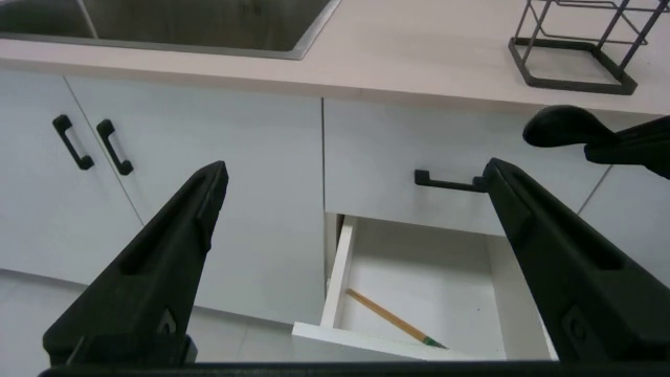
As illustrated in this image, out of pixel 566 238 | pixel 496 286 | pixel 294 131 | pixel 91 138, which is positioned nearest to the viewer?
pixel 566 238

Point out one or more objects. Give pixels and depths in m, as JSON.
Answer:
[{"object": "open white drawer", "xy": [337, 274], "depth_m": 0.538}, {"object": "single wooden chopstick", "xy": [399, 320], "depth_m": 0.623}]

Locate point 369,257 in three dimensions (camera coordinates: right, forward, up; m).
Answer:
(0.078, 0.720, -0.135)

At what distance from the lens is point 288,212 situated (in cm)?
59.4

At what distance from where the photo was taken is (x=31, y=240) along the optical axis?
0.83m

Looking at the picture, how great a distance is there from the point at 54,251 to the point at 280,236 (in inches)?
24.72

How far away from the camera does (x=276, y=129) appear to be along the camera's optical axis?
1.595ft

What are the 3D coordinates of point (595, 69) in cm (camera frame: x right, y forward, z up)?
(34.9, 44.8, 16.3)

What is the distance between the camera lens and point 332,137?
48.0 cm

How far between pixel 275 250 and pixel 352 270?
159 millimetres

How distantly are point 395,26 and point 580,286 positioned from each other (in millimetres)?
616

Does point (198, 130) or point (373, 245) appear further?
point (373, 245)

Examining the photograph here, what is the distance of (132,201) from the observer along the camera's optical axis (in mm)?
656

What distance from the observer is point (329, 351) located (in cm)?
43.0

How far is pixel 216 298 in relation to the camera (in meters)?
0.84

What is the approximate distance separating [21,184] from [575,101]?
3.150 ft

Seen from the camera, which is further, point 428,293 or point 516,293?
point 428,293

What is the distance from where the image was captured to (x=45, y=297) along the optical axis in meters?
1.01
